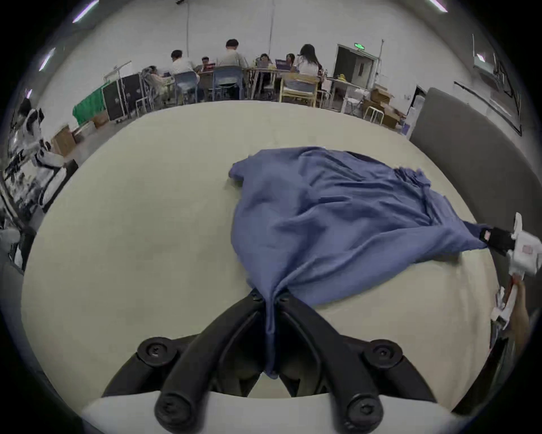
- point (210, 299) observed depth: 17 cm.
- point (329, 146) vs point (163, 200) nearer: Point (163, 200).
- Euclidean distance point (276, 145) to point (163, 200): 31 cm.
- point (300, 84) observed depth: 181 cm.
